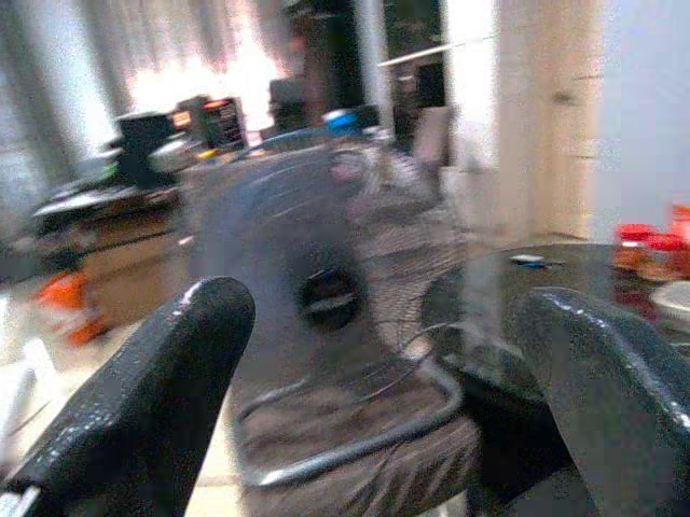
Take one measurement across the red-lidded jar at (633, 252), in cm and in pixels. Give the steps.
Physical span: about 11.1 cm
Opposite edges: (632, 269), (636, 224)
Apparent span = sqrt((636 - 632)^2 + (269 - 224)^2) = 45 px
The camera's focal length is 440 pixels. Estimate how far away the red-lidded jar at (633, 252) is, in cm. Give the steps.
Distance from the camera = focal length * physical span / apparent span = 440 * 11.1 / 45 = 108.5 cm
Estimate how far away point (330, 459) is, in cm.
68.5
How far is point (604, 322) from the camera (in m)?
0.075
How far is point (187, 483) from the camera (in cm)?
7.5
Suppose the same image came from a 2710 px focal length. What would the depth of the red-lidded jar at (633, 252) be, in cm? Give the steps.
Distance from the camera = focal length * physical span / apparent span = 2710 * 11.1 / 45 = 668.5 cm
